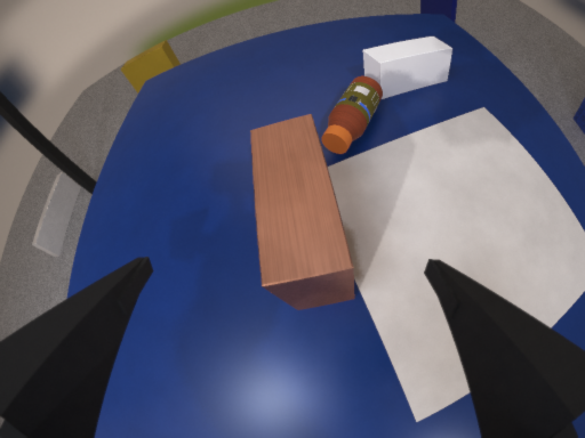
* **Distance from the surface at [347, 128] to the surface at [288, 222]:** 15.5cm
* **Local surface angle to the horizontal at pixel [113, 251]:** 0°
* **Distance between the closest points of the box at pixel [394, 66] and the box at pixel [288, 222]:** 15.2cm
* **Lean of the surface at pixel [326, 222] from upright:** 90°
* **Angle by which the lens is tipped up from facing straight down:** 30°
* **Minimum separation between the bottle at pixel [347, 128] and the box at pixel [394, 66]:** 1.3cm
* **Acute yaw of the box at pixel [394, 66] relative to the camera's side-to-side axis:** 19°
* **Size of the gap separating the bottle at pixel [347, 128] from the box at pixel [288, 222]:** 3.6cm
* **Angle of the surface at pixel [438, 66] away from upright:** 0°
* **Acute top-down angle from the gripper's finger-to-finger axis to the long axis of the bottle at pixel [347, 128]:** 60°
